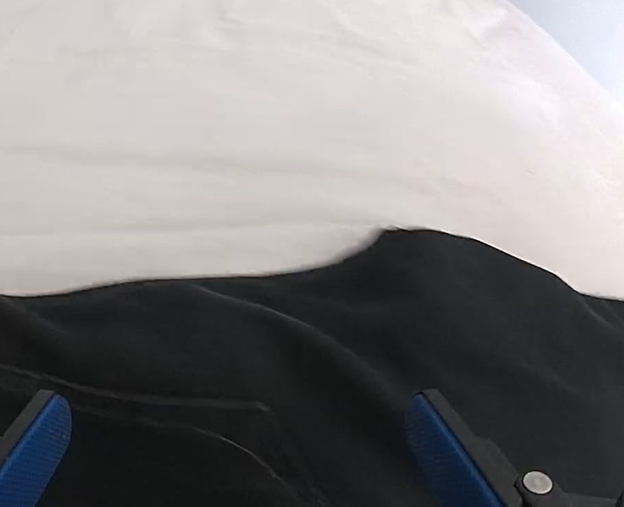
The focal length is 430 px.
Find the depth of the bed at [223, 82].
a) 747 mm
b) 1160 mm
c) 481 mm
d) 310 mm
d
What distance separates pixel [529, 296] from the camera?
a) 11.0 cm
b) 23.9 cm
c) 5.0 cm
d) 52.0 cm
b
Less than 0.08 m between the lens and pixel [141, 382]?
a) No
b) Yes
a
